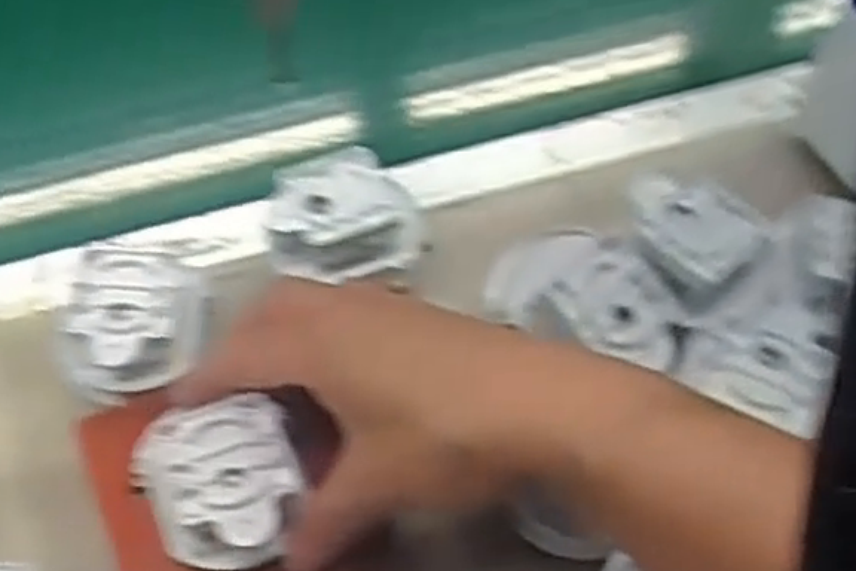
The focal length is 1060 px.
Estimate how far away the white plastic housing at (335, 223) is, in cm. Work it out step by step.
Edges: (264, 224), (425, 226)
Physical span ≈ 7.2 cm
Span in the image = √((425 − 264)² + (226 − 224)²) = 161 px
Depth = focal length × physical span ÷ span in the image = 1060 × 7.2 ÷ 161 = 47.4 cm
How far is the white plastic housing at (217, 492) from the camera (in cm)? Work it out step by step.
Edges: (230, 395), (229, 570)
Physical span ≈ 6.5 cm
Span in the image = √((230 − 229)² + (570 − 395)²) = 175 px
Depth = focal length × physical span ÷ span in the image = 1060 × 6.5 ÷ 175 = 39.4 cm
